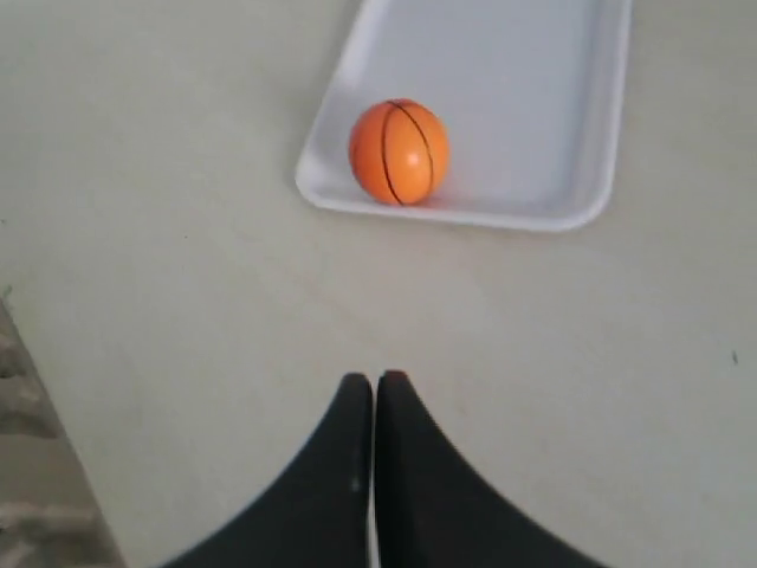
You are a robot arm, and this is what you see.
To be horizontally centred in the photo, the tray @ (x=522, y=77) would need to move left.
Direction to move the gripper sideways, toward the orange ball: right.
